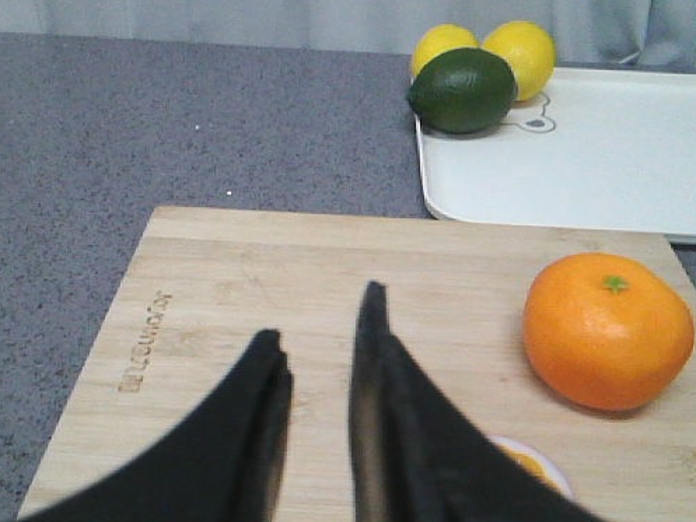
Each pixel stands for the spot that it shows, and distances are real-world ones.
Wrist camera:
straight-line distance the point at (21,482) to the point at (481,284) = 0.253 m
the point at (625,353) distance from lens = 0.305 m
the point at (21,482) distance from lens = 0.306 m
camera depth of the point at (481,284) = 0.401 m
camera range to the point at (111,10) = 0.697 m
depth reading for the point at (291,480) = 0.295 m
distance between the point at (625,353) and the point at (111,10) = 0.613 m
